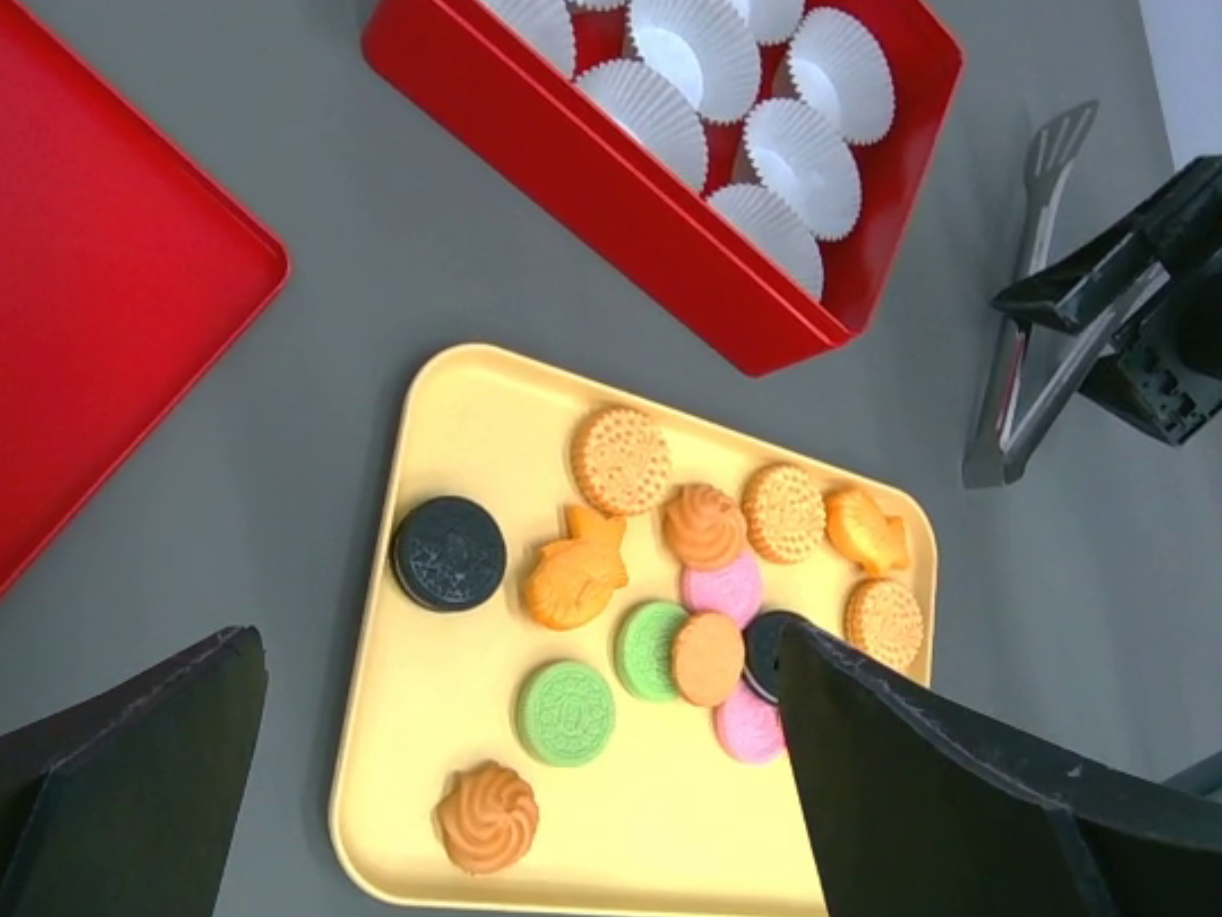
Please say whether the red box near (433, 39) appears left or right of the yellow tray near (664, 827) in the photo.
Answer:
left
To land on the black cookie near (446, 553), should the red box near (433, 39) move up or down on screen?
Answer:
down
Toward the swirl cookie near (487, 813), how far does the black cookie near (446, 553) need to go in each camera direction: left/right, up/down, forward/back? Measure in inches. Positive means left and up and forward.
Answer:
-0.6, -3.9, -0.1
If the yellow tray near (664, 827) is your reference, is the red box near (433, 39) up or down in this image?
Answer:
up
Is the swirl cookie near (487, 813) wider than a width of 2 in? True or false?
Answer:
false
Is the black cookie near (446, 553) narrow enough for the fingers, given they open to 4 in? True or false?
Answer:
true
